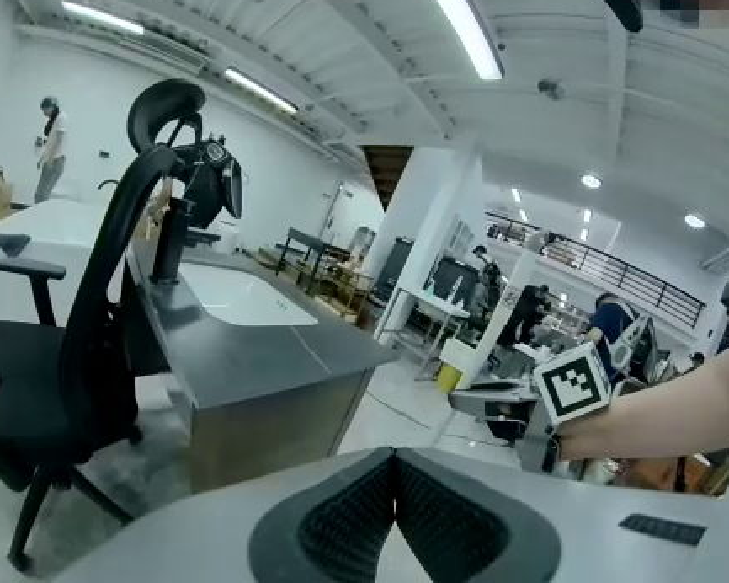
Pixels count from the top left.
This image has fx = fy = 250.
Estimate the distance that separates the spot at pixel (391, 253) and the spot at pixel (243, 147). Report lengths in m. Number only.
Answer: 3.266
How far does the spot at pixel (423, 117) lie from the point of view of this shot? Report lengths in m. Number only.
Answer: 2.943
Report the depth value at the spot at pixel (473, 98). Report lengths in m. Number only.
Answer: 2.225
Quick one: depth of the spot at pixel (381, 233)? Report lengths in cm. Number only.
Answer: 345.0
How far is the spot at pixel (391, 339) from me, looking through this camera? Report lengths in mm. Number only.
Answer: 2900
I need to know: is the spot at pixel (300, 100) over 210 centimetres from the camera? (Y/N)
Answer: Y.
